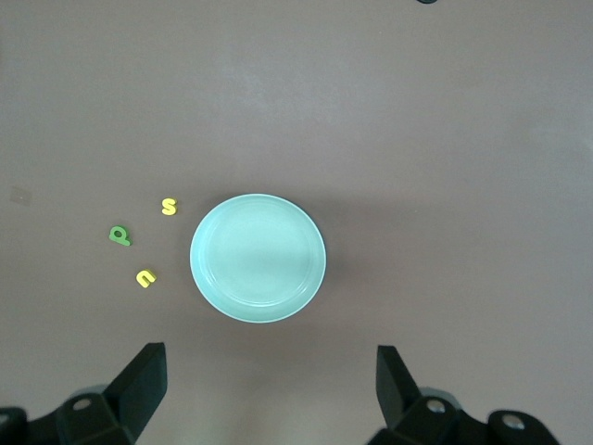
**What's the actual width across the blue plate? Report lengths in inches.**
7.8 inches

